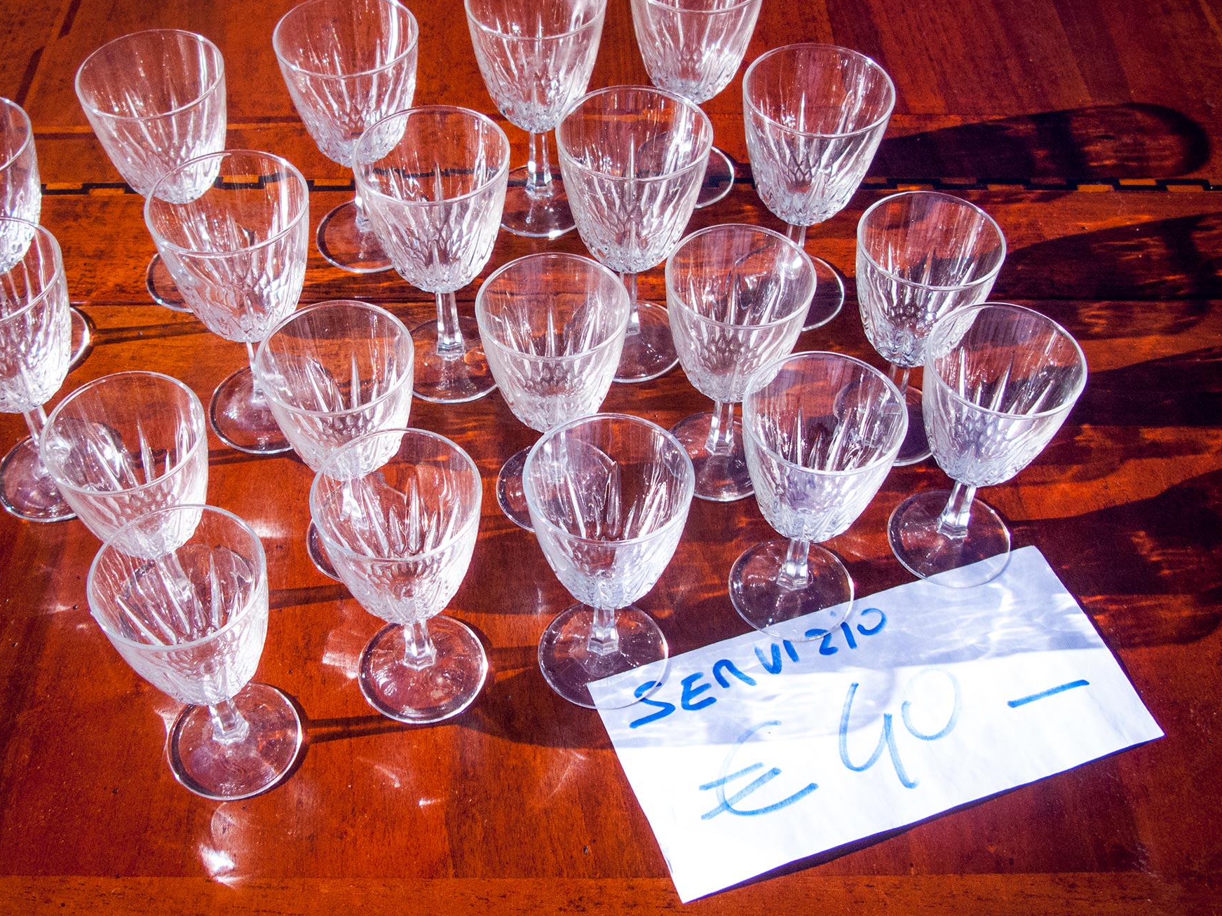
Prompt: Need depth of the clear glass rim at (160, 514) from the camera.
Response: Roughly 692 millimetres

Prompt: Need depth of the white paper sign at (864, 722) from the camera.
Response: Roughly 707 millimetres

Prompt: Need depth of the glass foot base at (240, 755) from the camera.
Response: Roughly 702 millimetres

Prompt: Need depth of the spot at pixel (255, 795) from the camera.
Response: Roughly 693 millimetres

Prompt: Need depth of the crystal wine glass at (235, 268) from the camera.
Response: Roughly 743 millimetres

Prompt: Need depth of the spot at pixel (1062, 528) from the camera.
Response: Roughly 760 millimetres

